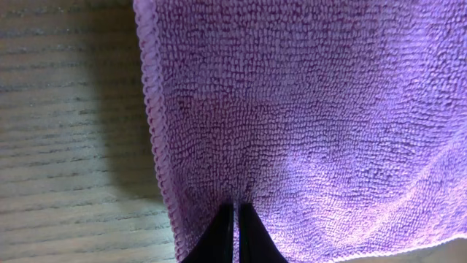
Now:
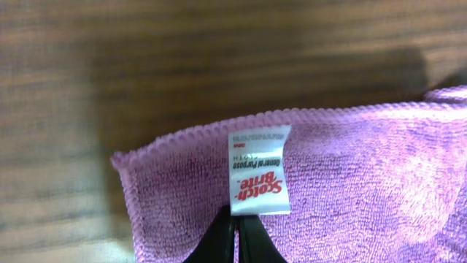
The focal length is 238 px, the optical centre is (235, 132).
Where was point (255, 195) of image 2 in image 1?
moved
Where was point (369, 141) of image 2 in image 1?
out of view
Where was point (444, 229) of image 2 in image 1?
out of view
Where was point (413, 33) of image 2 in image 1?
out of view
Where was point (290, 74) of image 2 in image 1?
out of view
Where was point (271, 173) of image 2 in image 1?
out of view
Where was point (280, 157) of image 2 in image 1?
moved
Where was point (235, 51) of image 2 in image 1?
out of view
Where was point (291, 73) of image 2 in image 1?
out of view
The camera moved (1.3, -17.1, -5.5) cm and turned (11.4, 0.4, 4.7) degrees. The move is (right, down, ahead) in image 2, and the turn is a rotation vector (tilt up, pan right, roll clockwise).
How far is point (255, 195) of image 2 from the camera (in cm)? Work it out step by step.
Match in image 1: it moved, so can't triangulate
Depth ≈ 8.3 cm
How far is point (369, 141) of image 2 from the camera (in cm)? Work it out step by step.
Match in image 1: out of view, so can't triangulate
Depth ≈ 9.9 cm
